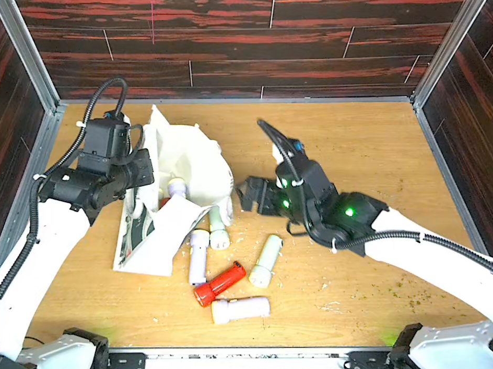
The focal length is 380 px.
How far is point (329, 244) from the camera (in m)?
0.563
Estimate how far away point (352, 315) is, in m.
0.824
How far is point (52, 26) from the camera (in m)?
1.014
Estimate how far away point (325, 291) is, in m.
0.857
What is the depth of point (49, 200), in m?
0.506
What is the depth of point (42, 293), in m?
0.459
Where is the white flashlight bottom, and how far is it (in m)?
(224, 310), 0.805 m
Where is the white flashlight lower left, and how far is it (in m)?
(198, 256), 0.869 m
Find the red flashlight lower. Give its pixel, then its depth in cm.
(205, 293), 81.4 cm
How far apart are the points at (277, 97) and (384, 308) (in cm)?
68.2
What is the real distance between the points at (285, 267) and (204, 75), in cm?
60.3
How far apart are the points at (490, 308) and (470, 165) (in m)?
0.683
